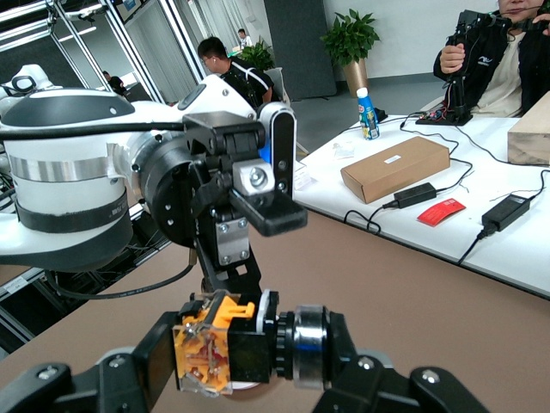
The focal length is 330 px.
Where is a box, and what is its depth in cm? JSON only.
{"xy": [407, 163], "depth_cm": 103.3}
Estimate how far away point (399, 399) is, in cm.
10.1
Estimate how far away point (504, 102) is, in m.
1.339
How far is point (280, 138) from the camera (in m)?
0.241
